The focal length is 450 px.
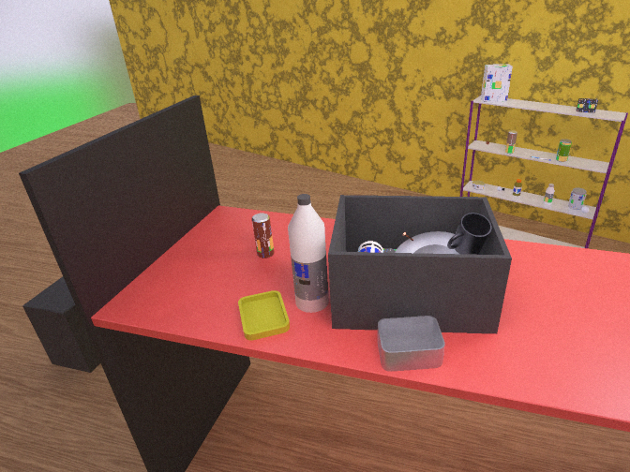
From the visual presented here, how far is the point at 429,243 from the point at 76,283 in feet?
2.950

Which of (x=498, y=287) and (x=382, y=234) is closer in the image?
(x=498, y=287)

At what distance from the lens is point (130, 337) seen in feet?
4.500

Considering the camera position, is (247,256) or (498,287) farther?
(247,256)

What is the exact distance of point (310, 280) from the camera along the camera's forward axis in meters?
1.119

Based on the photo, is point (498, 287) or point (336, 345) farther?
point (336, 345)

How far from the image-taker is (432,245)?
120.0cm

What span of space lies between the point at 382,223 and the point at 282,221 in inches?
17.76

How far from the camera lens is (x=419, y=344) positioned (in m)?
1.042

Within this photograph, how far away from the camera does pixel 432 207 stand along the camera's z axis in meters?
1.219

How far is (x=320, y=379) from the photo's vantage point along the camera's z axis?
2.066 m

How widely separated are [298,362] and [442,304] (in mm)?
360

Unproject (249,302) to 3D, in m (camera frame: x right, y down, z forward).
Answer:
(-0.171, 0.178, 1.220)

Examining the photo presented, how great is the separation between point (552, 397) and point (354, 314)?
0.459 meters

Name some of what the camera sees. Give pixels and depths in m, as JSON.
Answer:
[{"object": "tray", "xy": [263, 315], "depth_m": 1.173}, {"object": "mug", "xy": [468, 240], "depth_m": 1.060}, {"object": "bottle", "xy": [308, 257], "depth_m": 1.084}, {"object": "bin", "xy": [410, 339], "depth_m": 1.057}]

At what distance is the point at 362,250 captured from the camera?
114.4cm

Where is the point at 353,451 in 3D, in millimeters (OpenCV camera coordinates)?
(153, 839, 1746)

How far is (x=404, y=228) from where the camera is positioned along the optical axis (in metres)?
1.267
